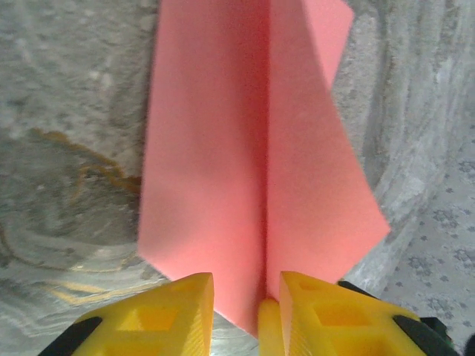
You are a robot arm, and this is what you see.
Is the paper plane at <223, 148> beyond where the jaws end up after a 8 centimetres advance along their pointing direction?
No.
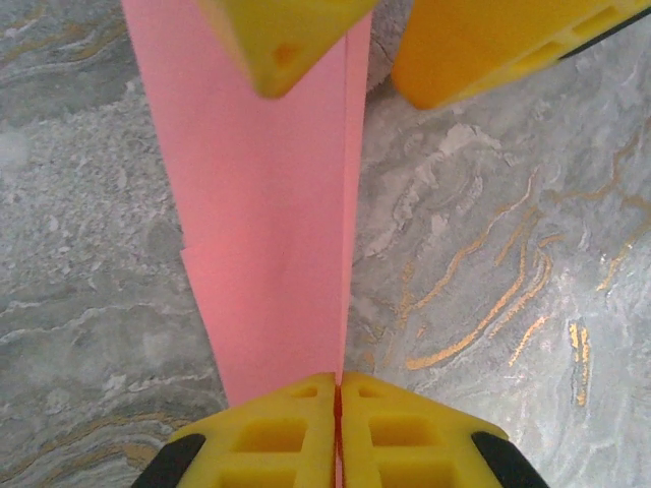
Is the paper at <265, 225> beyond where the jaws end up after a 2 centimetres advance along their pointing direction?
Yes.
